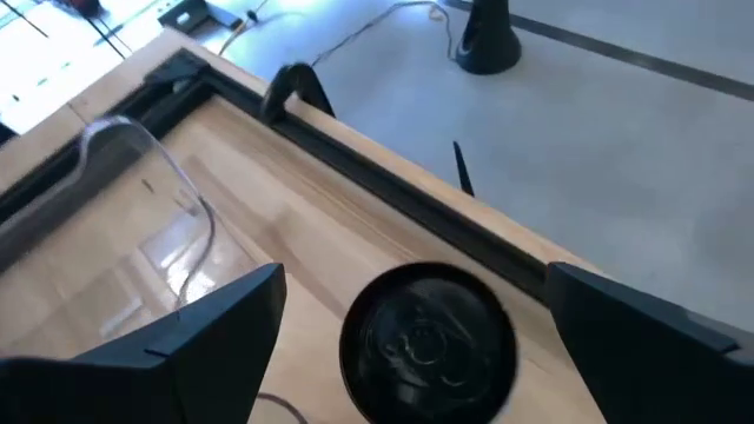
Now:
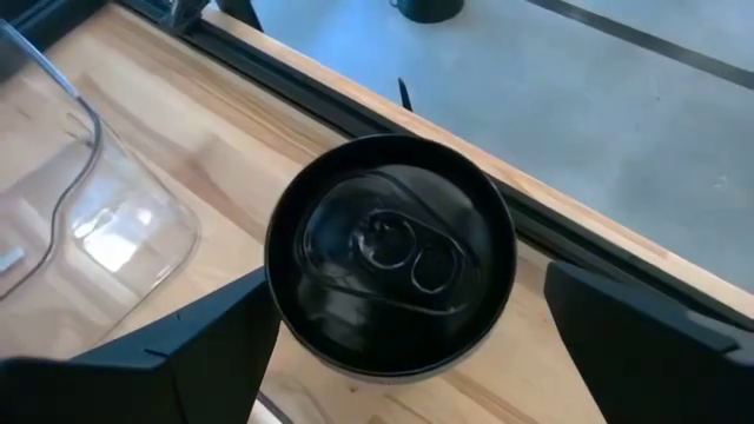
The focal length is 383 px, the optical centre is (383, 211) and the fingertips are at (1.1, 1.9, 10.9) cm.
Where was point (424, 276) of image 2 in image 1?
[449, 372]
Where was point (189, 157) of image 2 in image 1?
[267, 225]
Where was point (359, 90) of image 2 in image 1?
[416, 171]
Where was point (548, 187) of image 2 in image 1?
[577, 259]
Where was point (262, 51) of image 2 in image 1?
[331, 137]
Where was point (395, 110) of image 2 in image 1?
[444, 190]
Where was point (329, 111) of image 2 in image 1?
[386, 190]
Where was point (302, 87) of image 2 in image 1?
[364, 169]
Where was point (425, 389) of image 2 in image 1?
out of view
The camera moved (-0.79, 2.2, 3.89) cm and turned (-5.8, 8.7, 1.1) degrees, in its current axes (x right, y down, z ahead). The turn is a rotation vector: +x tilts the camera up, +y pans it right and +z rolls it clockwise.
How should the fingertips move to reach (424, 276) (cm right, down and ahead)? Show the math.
Match in image 1: (449, 372)
Lens distortion: small
With the camera's turn undone = (449, 372) rotated by (5.8, -8.7, -1.1) degrees = (391, 325)
Disparity in y = 325 − 276 = 49 px
Pixels from centre = 325 − 211 = 114 px
Depth = (focal length × move down − pixels from centre × move ahead) ÷ disparity = (383 × 2.2 − 114 × 3.89) ÷ 49 = (842.6 − 443.46) ÷ 49 = 399.14 ÷ 49 = 8.1 cm
Right of the camera = (x − centre x) × depth ÷ focal length = (424 − 383) × 8.1 ÷ 383 = 0.9 cm
Down from the camera = (y − centre y) × depth ÷ focal length = (276 − 211) × 8.1 ÷ 383 = 1.4 cm
From the fingertips = (right, down, depth) − fingertips = (0.9, 1.4, 8.1) − (1.1, 1.9, 10.9) = (-0.2, -0.5, -2.8) cm
Would closing now pinch that exact spot? maybe
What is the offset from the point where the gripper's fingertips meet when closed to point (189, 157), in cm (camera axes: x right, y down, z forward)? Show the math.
Match in image 1: (267, 225)
Lens distortion: small
With the camera's turn undone = (267, 225) rotated by (5.8, -8.7, -1.1) degrees = (200, 189)
Disparity in y = 189 − 157 = 32 px
Pixels from centre = 189 − 211 = -22 px
Depth = (focal length × move down − pixels from centre × move ahead) ÷ disparity = (383 × 2.2 − (-22) × 3.89) ÷ 32 = (842.6 − (-85.58)) ÷ 32 = 928.18 ÷ 32 = 29.0 cm
Right of the camera ≈ -14.9 cm
Down from the camera ≈ -4.2 cm
From the fingertips = (right, down, depth) − fingertips = (-14.9, -4.2, 29.0) − (1.1, 1.9, 10.9) = (-16.0, -6.1, 18.1) cm
Would closing now pinch that exact spot? no
